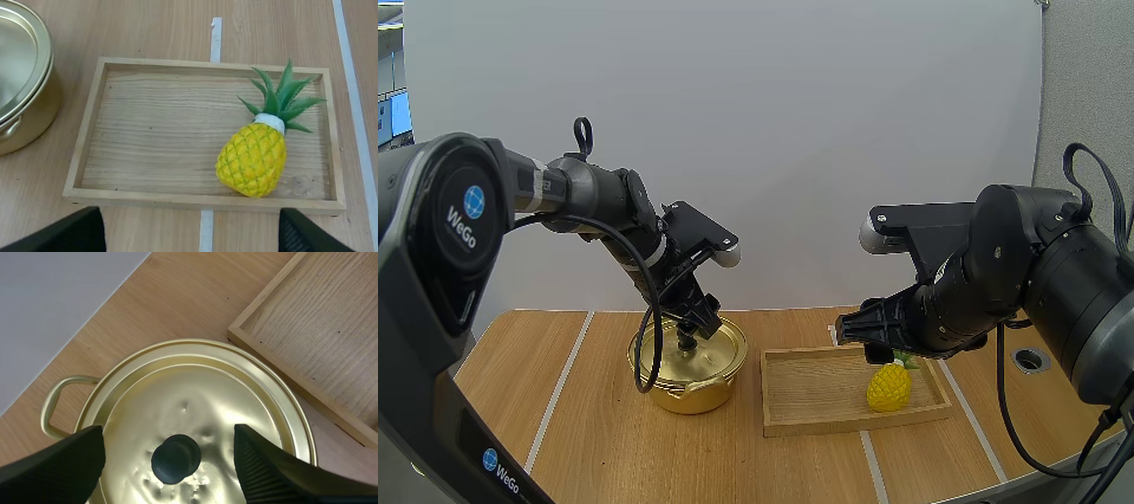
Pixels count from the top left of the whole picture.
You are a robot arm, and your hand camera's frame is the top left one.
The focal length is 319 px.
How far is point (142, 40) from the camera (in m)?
0.40
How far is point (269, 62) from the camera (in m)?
0.39
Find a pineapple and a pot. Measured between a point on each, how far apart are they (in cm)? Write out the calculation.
Pineapple: at (253, 154), depth: about 26.7 cm
Pot: at (1, 76), depth: about 28.7 cm
Gap in the image plane: about 23.9 cm
Depth gap = 28.7 - 26.7 = 2.0 cm
Total distance = sqrt(gap in the image plane^2 + depth gap^2) = sqrt(23.9^2 + 2.0^2) = 24.0 cm
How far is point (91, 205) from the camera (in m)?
0.31
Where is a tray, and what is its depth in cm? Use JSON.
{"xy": [161, 133], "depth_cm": 33.7}
